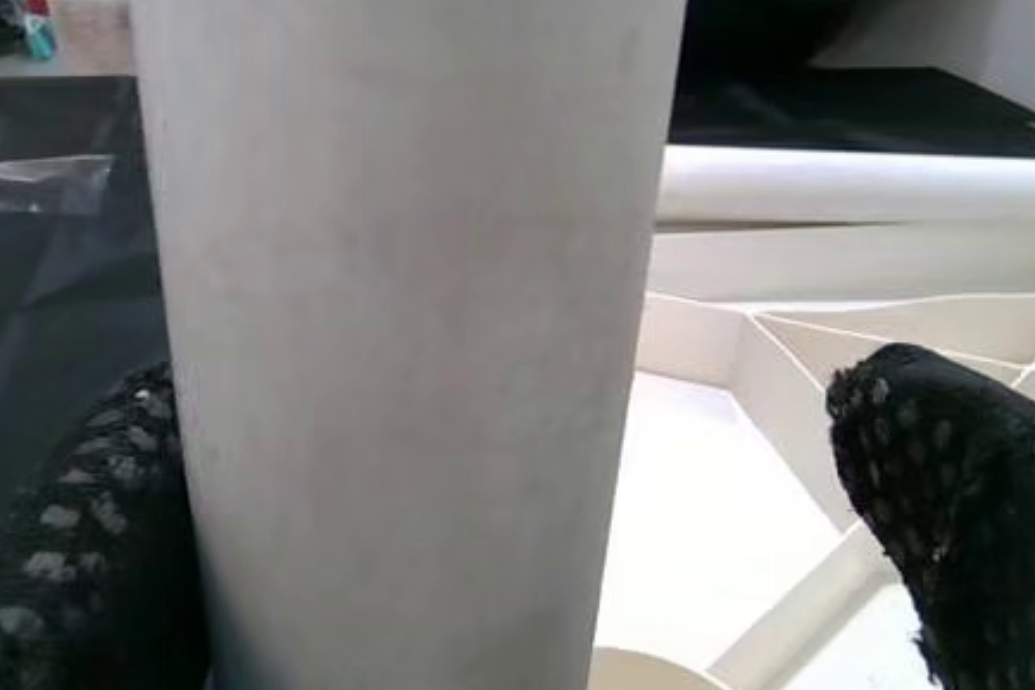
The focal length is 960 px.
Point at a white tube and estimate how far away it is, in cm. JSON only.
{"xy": [712, 186], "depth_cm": 42.9}
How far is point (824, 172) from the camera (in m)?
0.43
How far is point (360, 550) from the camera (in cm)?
6.6
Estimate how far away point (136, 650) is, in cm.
6.6
